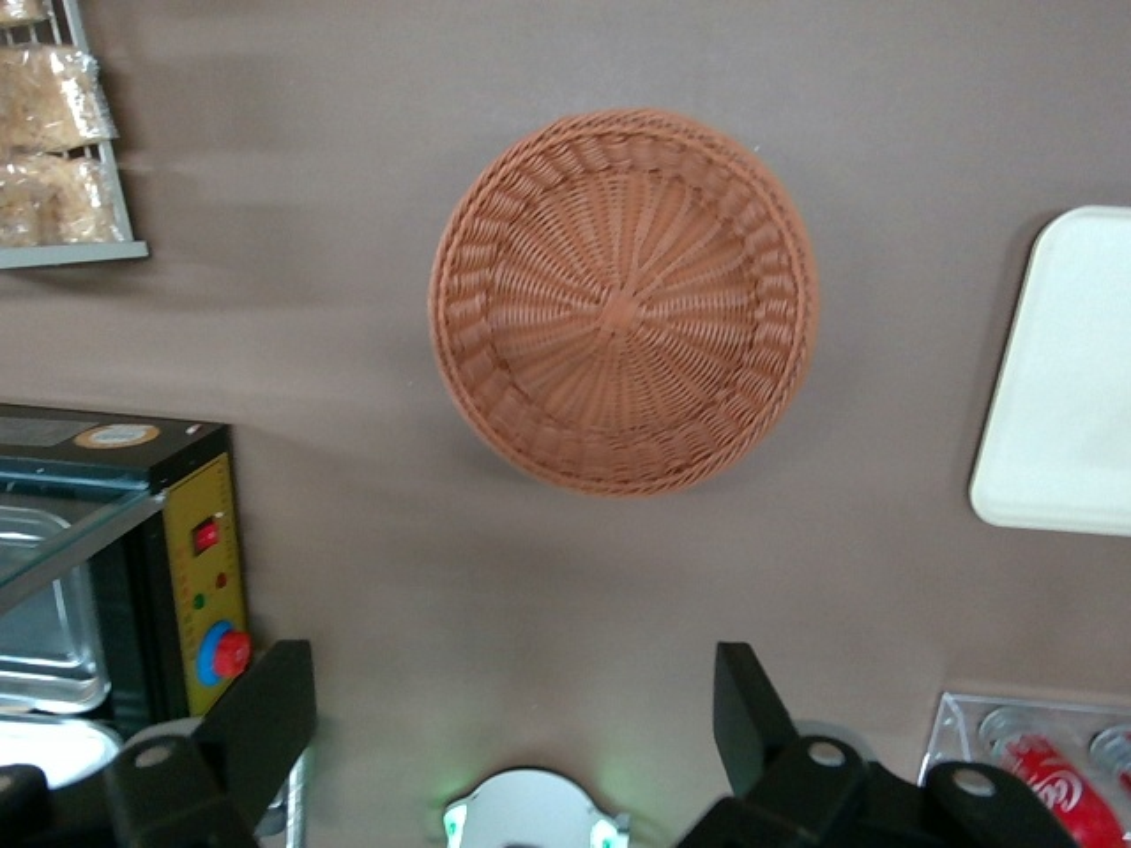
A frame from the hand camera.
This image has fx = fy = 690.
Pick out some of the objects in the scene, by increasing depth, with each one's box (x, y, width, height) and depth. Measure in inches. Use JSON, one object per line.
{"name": "clear plastic food bag", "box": [0, 44, 115, 108], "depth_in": 20.1}
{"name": "clear plastic food bag", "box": [11, 154, 113, 90], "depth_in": 21.0}
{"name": "black and yellow oven", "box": [0, 405, 251, 333], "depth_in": 21.3}
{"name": "round wicker basket", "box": [429, 110, 389, 386], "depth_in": 21.9}
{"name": "white plastic tray", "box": [970, 207, 161, 328], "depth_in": 22.8}
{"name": "clear plastic container", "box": [0, 505, 110, 209], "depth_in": 23.7}
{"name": "clear plastic container", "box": [921, 693, 210, 155], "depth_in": 24.7}
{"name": "red soda can", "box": [979, 707, 148, 141], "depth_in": 25.0}

